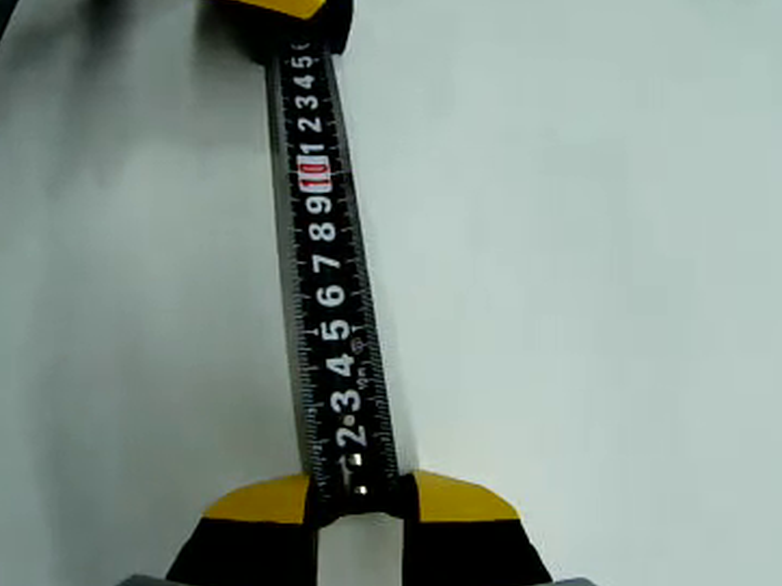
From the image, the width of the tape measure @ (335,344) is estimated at 0.9in.
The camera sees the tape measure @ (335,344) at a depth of 4.6in.
